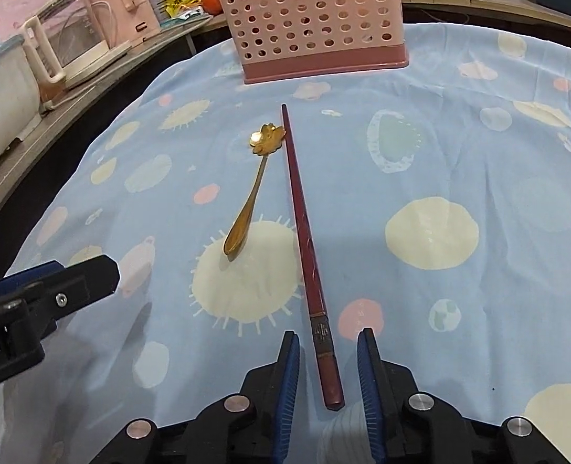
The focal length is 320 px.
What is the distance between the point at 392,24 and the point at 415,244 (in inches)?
9.40

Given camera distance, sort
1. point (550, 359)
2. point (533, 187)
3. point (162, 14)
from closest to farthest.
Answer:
point (550, 359), point (533, 187), point (162, 14)

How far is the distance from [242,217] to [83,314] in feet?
0.41

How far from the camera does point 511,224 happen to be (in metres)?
0.13

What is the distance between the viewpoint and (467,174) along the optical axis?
0.16m

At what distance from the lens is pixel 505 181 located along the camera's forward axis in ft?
0.50

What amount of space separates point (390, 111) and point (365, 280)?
149 millimetres

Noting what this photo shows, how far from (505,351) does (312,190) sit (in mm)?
133

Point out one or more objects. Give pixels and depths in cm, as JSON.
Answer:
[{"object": "chopstick", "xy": [308, 272], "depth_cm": 15.0}]

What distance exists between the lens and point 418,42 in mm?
306

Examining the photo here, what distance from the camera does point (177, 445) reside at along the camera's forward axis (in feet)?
0.21

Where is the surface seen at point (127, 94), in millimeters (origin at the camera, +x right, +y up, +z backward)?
(-340, 294, -589)

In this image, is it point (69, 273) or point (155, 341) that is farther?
point (155, 341)

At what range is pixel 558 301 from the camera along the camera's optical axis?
0.10 metres

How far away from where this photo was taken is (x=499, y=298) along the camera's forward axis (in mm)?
112

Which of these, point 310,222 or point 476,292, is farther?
point 310,222

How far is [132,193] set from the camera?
0.828 ft

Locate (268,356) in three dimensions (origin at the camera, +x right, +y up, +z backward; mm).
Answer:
(-8, -52, -130)
